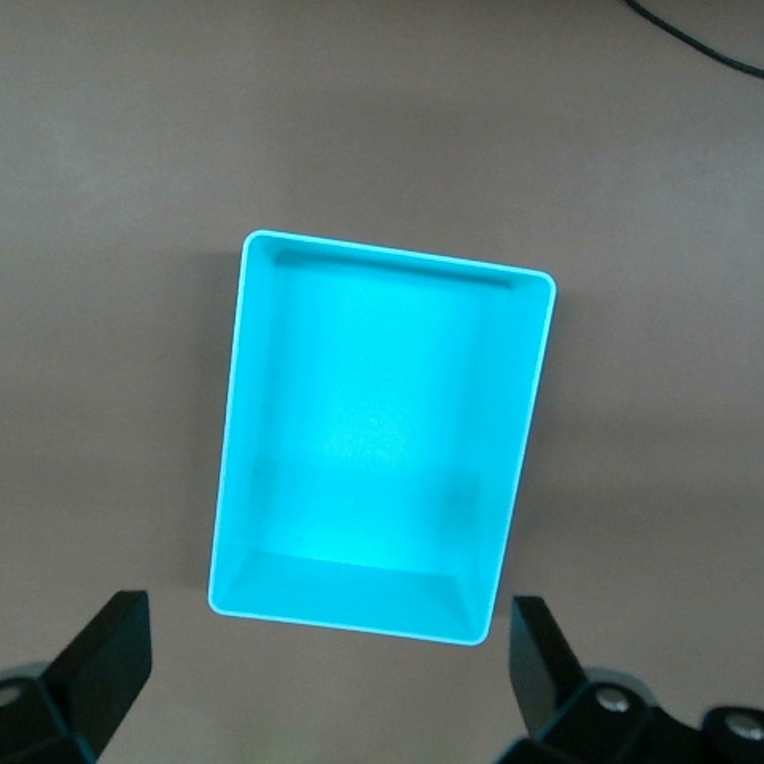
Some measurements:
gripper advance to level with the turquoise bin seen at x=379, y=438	41.8 cm
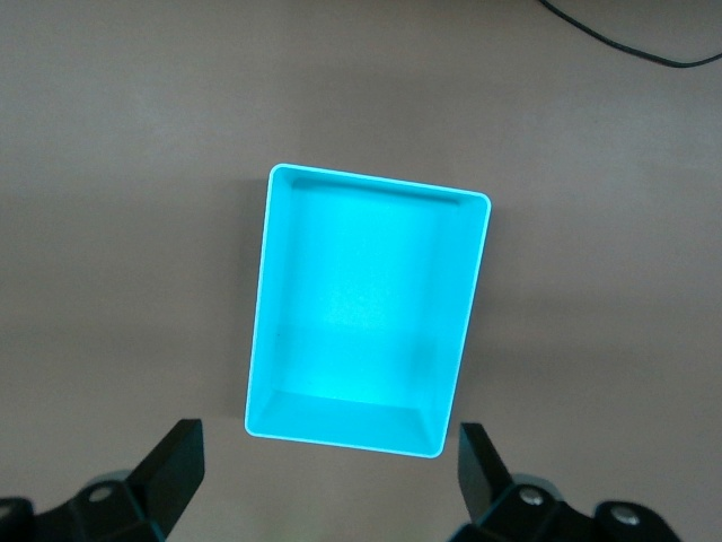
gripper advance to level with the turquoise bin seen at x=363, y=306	41.8 cm
